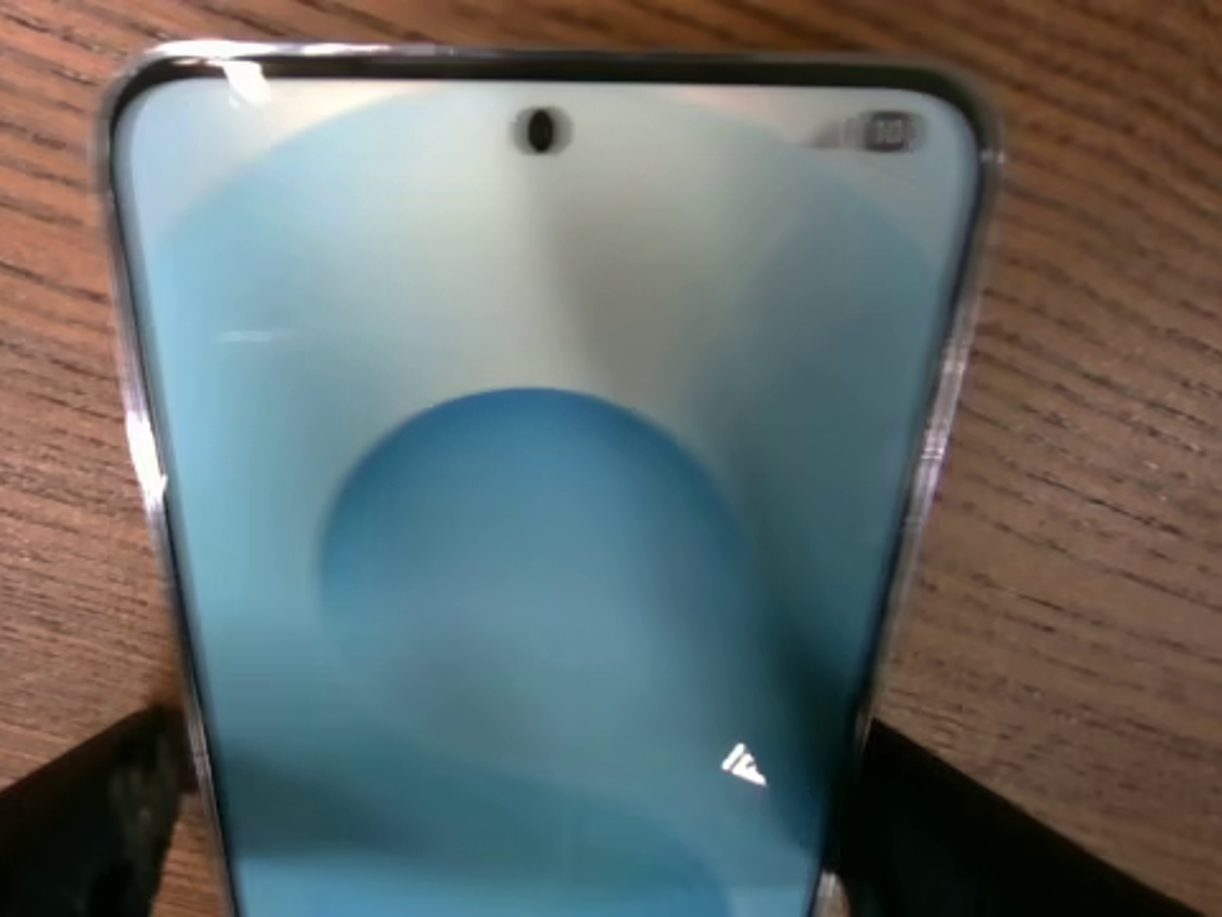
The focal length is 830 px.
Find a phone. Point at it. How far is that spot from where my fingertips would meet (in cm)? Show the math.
Where the fingertips would meet: at (507, 753), depth ~ 9.5 cm
Phone: at (546, 294), depth ~ 7.1 cm
Forward = object depth - fingertip depth = 7.1 - 9.5 = -2.4 cm
Right of the fingertips ~ 0.4 cm
Down from the fingertips ~ -4.8 cm
Distance = sqrt(forward**2 + right**2 + down**2) = sqrt((-2.4)**2 + 0.4**2 + (-4.8)**2) = 5.4 cm
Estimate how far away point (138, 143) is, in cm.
6.8
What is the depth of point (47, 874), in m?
0.068
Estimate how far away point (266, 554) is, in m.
0.081
